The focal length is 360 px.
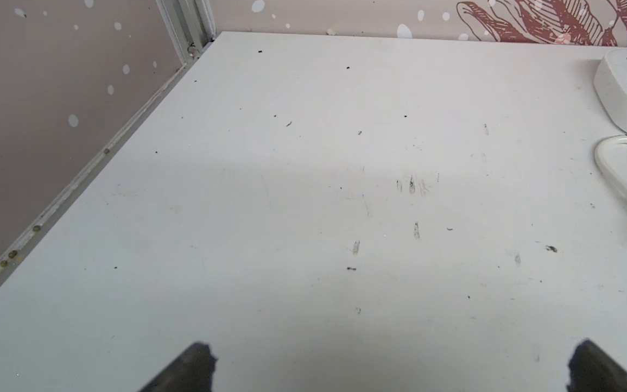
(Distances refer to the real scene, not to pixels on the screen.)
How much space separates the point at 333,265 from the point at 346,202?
46 millimetres

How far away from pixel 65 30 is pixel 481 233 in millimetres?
385

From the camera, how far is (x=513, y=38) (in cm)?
39.8

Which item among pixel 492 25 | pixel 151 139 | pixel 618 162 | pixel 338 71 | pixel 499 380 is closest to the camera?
pixel 499 380

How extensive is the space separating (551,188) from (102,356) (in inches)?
11.07

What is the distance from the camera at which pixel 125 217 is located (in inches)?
11.01

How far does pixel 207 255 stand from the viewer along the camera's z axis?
249 millimetres

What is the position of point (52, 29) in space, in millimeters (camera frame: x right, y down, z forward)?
(-215, -135, 350)

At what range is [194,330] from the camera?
0.722ft

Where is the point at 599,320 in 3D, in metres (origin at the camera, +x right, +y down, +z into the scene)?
(0.153, 0.063, 0.177)

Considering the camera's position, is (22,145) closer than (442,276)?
No

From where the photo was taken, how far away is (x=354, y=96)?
13.17 inches

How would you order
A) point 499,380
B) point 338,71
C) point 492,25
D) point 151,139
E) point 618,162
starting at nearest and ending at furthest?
1. point 499,380
2. point 618,162
3. point 151,139
4. point 338,71
5. point 492,25

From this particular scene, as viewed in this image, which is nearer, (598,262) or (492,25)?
(598,262)

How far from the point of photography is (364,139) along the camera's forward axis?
29.4 centimetres

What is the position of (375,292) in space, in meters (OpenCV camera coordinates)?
(0.037, 0.050, 0.213)

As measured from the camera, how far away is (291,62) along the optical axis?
0.389 meters

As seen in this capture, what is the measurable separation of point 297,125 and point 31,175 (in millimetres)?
218

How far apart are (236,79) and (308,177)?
0.510ft

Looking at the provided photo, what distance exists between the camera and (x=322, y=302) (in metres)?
0.215

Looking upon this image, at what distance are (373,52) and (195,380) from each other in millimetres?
352

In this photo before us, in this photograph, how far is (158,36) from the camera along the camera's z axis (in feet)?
1.515

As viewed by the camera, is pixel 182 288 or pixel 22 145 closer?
pixel 182 288
